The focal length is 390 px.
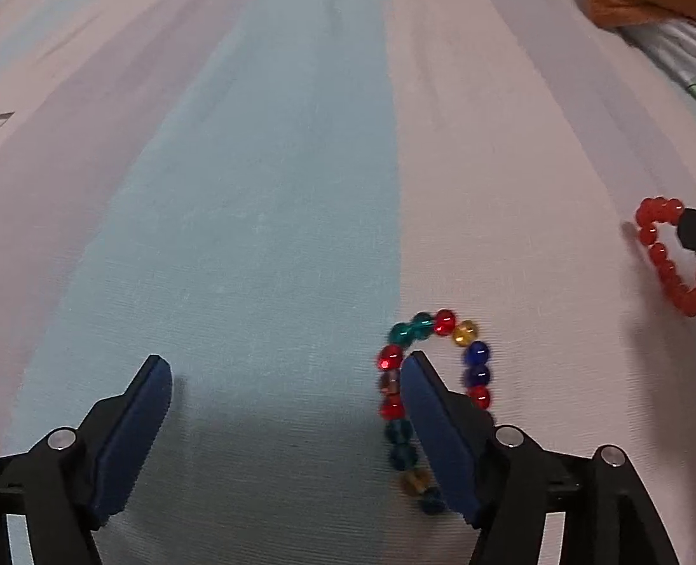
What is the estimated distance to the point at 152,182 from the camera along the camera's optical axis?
184mm

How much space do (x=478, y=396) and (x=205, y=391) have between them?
10.0cm

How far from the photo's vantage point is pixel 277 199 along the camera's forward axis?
18.2 centimetres

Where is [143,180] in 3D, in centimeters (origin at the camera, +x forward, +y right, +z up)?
(18.5, -10.9, 5.5)

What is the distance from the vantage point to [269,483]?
0.116 m

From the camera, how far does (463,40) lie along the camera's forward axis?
30.7 centimetres

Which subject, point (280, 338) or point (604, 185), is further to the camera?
point (604, 185)

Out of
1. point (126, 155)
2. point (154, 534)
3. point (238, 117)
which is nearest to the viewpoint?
point (154, 534)

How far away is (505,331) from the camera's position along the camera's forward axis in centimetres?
15.3

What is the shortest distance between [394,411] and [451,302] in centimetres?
5.2

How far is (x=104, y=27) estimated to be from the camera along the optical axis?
0.324 m

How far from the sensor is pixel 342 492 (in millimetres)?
117

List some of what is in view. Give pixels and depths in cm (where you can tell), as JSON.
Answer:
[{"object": "multicoloured bead bracelet", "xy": [391, 358]}, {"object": "striped bedsheet", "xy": [263, 179], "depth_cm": 18.9}, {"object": "red bead bracelet", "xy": [665, 266]}]

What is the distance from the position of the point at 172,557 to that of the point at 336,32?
0.373 metres

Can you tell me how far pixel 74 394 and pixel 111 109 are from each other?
0.687ft

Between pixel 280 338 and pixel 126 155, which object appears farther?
pixel 126 155

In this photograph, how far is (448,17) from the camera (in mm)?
338

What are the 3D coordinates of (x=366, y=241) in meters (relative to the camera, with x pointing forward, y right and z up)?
(0.173, 0.008, 0.018)
